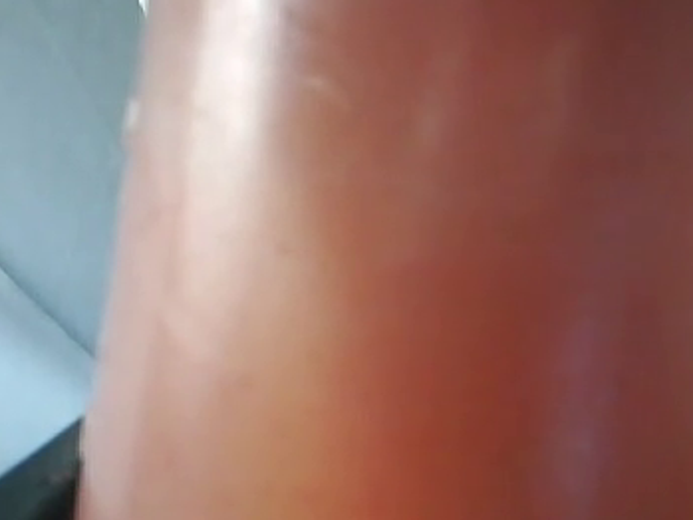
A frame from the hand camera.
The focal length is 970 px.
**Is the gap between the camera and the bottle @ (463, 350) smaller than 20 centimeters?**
Yep

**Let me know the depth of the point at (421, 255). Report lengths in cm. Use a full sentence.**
The point at (421, 255) has a depth from the camera of 6.7 centimeters.

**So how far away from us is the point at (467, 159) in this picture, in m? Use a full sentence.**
Relative to the camera, the point at (467, 159) sits at a depth of 0.067 meters.

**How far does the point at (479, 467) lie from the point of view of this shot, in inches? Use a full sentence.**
From the viewpoint of this photo, the point at (479, 467) is 2.6 inches away.

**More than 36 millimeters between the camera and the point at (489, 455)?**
Yep

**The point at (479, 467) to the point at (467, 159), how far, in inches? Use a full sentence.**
Taking depth into account, the point at (479, 467) and the point at (467, 159) are 0.8 inches apart.

